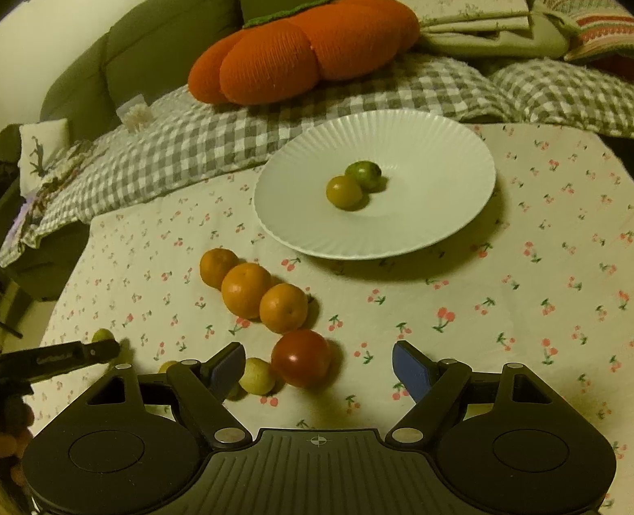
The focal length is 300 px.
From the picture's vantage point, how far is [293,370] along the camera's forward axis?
0.571 feet

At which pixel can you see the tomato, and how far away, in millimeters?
(301, 357), 174 millimeters

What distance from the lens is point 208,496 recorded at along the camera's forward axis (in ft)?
0.121

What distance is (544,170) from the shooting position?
0.234 metres

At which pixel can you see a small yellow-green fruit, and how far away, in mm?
(258,380), 181 mm

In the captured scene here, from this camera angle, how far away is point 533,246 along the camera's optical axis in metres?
0.194

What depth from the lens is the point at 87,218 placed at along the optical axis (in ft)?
1.555

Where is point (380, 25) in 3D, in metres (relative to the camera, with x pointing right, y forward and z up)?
(0.075, 0.282, 0.282)

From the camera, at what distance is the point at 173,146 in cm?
40.3

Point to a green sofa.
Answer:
(156, 46)

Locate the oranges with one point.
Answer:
(246, 289)

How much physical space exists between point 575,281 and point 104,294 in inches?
19.52

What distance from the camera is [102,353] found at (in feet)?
0.648

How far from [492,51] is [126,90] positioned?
1.090 meters

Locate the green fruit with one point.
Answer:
[103,335]

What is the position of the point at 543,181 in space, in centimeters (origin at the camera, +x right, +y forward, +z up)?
(21.9, 22.8, 7.8)

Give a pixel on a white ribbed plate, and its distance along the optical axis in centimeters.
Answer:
(433, 196), 24.2 centimeters

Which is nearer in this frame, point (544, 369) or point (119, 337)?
point (544, 369)

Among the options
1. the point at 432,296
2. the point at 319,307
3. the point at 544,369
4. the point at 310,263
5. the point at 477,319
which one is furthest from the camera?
the point at 310,263

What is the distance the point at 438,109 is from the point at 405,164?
9.5cm

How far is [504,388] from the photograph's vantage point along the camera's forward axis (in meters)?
0.066

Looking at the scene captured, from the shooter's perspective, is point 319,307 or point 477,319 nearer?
point 477,319

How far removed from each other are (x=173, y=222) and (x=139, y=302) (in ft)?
0.402
